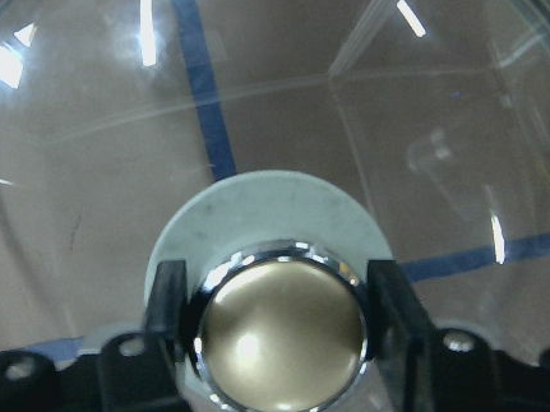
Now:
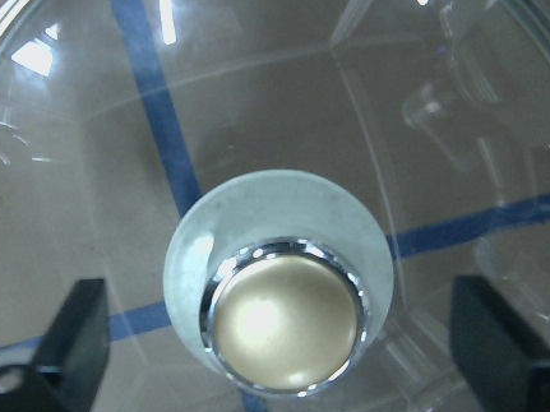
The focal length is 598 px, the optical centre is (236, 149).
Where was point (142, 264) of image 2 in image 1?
hidden
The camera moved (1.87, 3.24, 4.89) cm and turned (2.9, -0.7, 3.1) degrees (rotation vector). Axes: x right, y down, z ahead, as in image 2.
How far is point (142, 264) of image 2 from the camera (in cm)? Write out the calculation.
In image 1: hidden, so can't triangulate
Estimated depth: about 21.3 cm
